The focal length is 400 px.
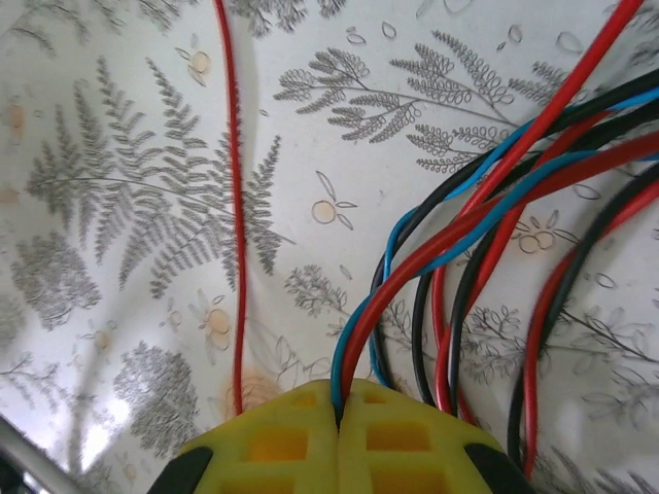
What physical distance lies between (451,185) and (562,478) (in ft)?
0.298

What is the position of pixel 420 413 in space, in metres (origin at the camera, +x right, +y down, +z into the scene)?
(0.016, 0.031, 0.073)

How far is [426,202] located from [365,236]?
28 mm

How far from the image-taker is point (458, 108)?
0.367ft

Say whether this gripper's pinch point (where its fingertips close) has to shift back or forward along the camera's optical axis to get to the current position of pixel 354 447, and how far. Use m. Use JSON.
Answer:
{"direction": "back", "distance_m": 0.030}

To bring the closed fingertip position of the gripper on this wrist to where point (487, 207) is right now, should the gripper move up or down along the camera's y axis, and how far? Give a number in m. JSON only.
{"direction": "up", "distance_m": 0.043}

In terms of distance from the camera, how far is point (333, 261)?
0.448 ft

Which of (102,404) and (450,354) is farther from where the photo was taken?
(102,404)

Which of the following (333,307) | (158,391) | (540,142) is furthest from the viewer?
(158,391)

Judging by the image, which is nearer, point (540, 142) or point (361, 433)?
point (361, 433)

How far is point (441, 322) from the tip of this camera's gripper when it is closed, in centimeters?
4.4

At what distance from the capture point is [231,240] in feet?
0.506

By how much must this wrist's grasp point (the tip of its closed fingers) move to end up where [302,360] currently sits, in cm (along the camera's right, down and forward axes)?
(-1.2, 0.7, 5.5)

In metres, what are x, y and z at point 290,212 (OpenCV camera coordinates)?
(-0.015, -0.012, 0.141)

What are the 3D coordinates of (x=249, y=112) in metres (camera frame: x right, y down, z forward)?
(-0.029, -0.047, 0.142)

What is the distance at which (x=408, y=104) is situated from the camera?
0.118 meters

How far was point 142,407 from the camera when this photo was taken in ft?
0.636

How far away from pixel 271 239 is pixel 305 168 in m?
0.029

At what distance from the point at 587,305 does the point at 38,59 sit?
24.6 centimetres

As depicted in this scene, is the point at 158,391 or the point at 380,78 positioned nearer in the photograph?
the point at 380,78

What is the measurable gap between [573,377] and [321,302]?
0.078 m

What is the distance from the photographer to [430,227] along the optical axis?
12.0 cm

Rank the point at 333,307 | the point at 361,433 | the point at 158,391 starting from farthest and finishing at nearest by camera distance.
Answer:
1. the point at 158,391
2. the point at 333,307
3. the point at 361,433

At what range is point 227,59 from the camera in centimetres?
14.1

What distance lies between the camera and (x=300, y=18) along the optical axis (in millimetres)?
128

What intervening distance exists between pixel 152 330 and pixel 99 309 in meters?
0.037

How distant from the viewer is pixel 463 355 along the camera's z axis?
0.401 feet
